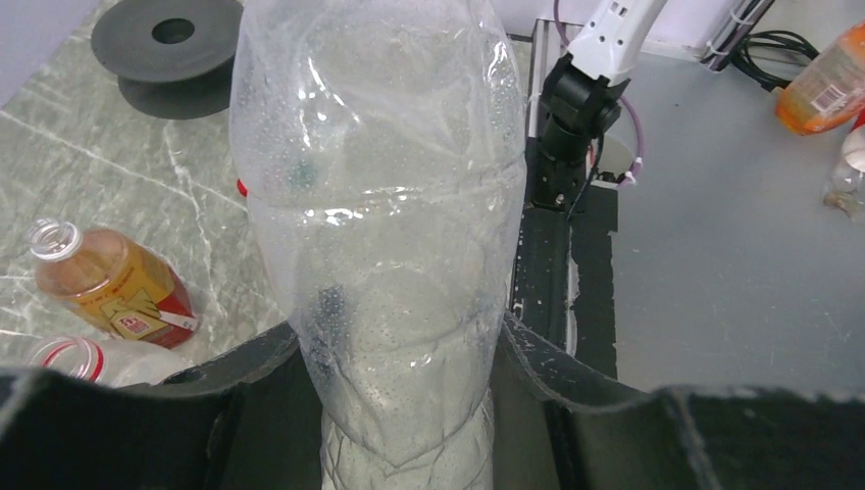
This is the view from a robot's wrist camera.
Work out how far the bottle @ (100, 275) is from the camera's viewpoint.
33.6 centimeters
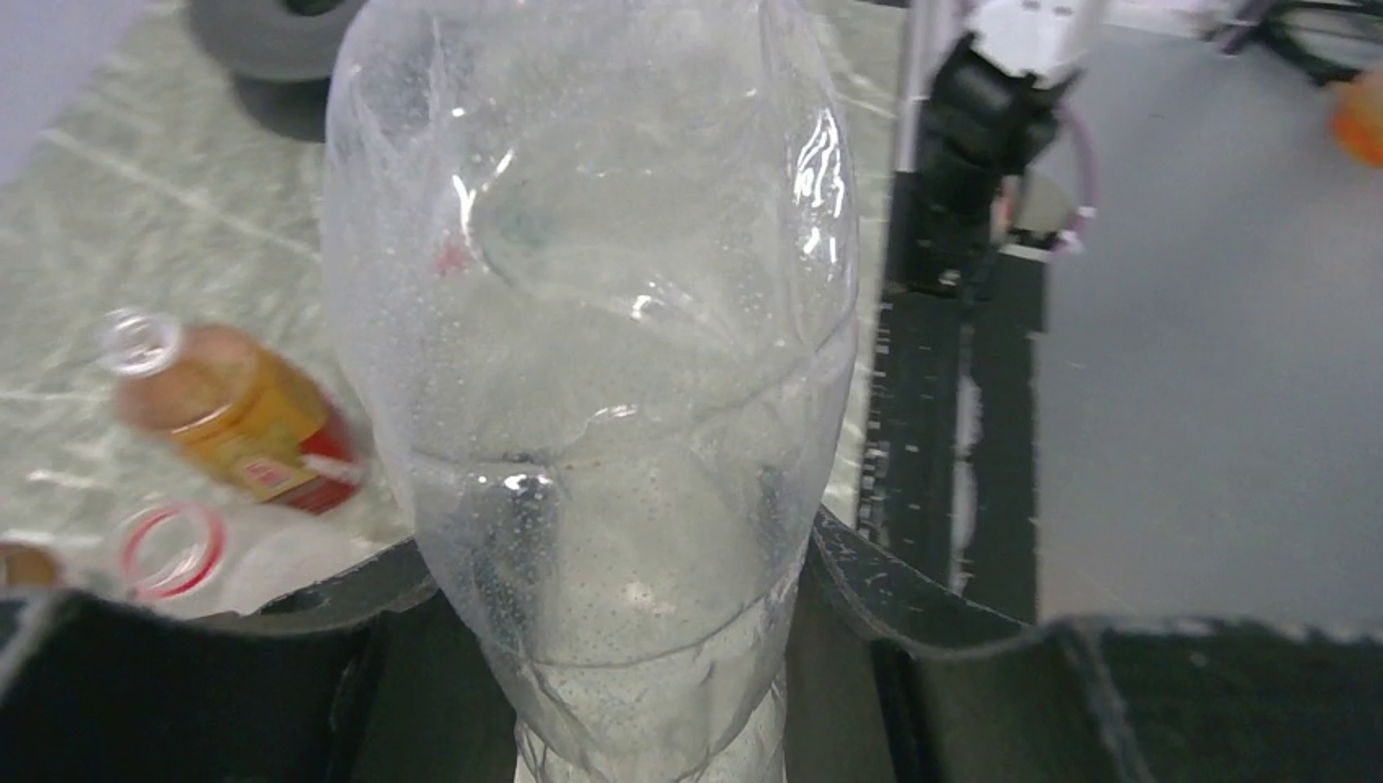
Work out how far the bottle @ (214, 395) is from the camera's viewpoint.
33.9 centimeters
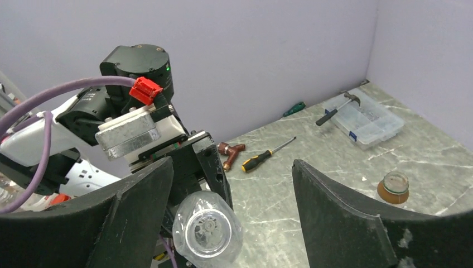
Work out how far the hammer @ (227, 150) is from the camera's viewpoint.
77.9 centimeters
